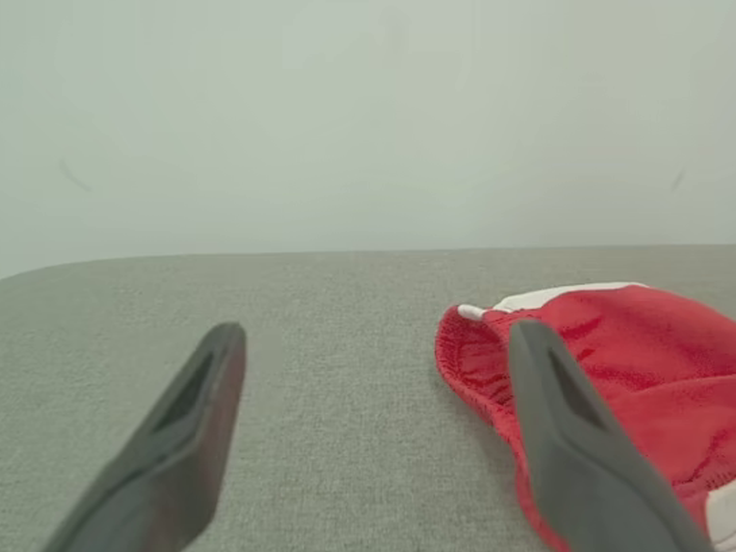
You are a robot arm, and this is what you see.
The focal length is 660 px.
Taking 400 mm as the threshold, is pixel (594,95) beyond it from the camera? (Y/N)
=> Y
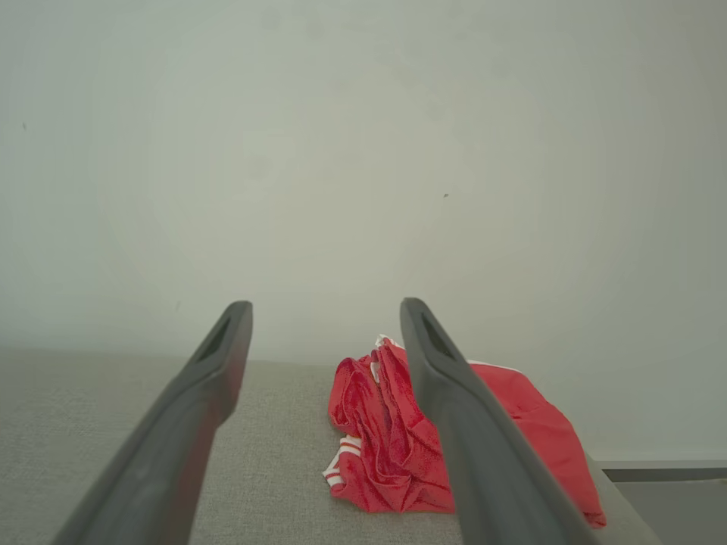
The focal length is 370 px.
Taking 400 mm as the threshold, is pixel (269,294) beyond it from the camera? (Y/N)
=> Y
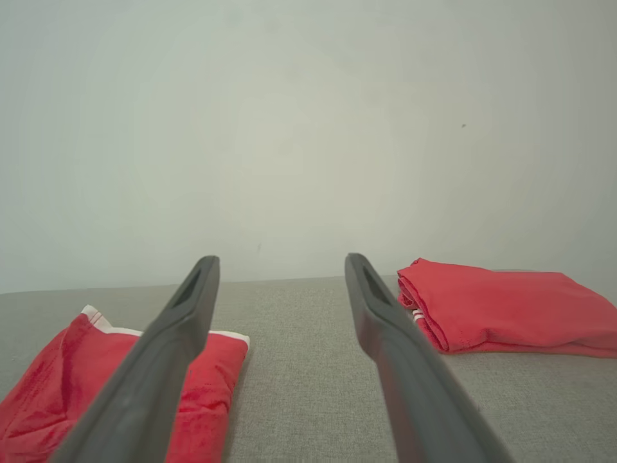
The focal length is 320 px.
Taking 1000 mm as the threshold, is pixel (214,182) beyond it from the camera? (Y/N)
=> N
